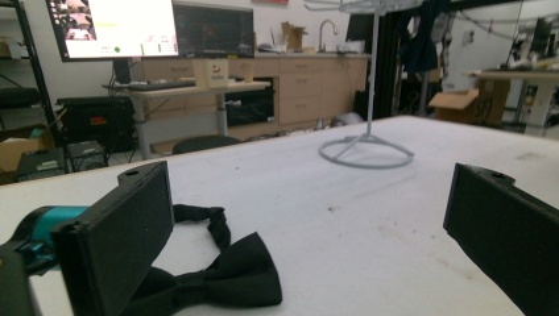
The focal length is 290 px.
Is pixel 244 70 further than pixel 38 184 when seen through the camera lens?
Yes

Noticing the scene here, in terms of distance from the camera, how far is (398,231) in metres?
0.24

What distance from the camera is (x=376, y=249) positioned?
0.22m

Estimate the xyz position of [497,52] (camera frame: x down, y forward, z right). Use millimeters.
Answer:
(-1466, 3915, 3004)

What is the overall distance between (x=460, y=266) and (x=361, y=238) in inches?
2.70

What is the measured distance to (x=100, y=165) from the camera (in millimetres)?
1473

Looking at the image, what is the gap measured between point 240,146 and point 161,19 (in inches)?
58.25

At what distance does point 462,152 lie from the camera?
0.44m

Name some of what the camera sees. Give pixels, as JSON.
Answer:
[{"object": "bow tie", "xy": [220, 273]}]

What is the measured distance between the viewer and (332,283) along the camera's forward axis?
184 mm

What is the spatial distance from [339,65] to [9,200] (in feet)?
10.87

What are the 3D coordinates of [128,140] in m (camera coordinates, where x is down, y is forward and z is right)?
(-0.154, 2.458, -1.304)

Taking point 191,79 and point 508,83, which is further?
point 508,83

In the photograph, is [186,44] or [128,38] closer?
[128,38]

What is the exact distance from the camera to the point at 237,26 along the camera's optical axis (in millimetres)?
1914

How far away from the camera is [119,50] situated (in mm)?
1472

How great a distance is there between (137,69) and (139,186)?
2681 mm

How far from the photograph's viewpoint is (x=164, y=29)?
5.300 feet
